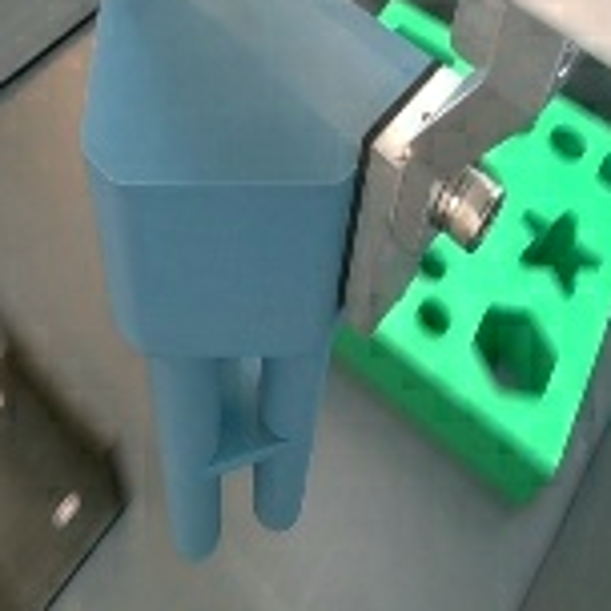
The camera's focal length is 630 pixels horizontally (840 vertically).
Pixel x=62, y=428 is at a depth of 15 in.
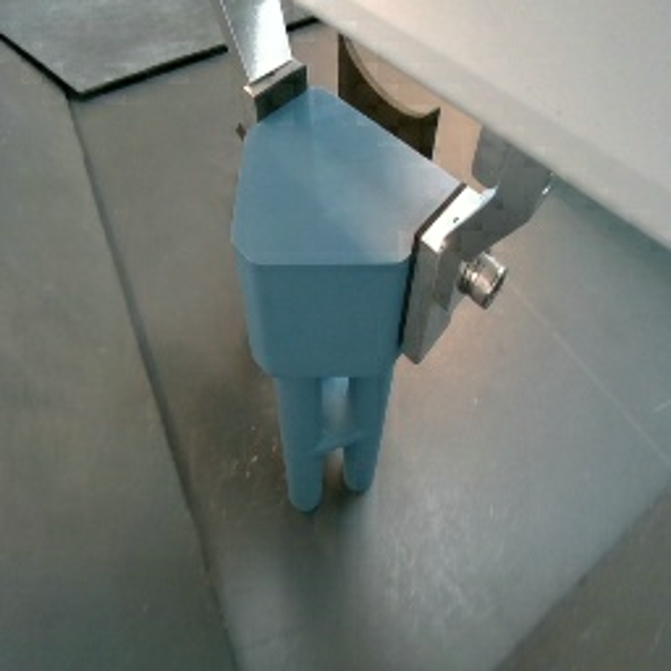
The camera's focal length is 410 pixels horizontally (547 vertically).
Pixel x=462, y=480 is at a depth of 9 in.
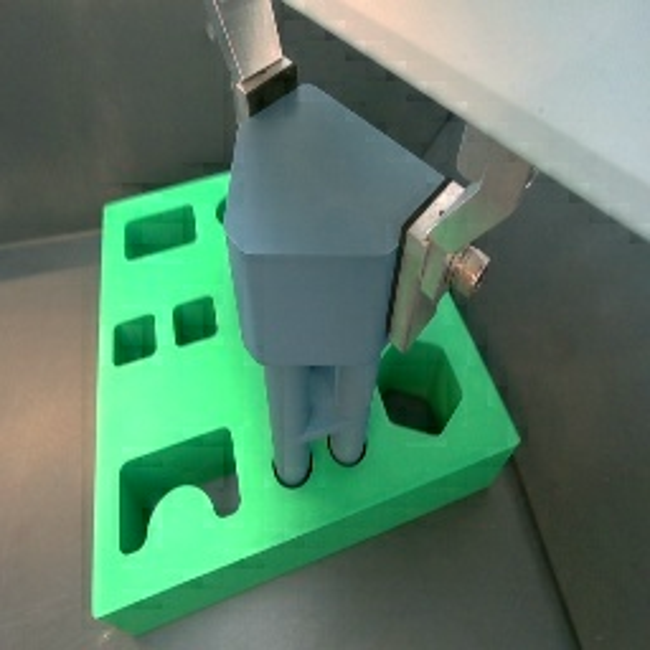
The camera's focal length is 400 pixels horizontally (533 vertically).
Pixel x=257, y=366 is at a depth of 10 in.
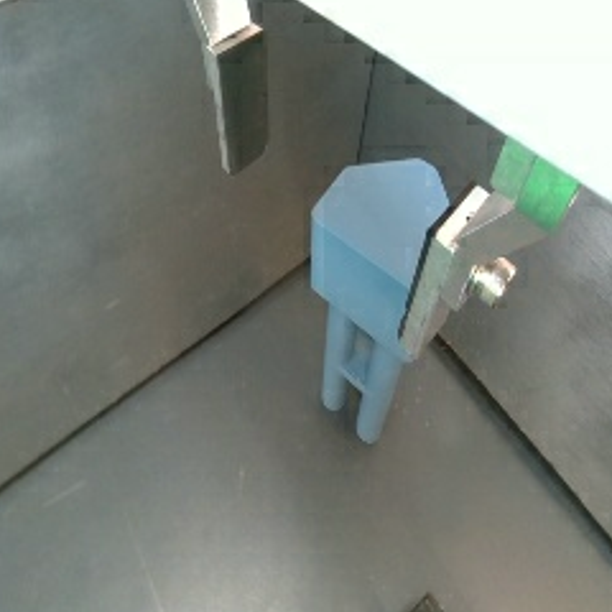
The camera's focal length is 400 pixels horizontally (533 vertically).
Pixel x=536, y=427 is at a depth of 11 in.
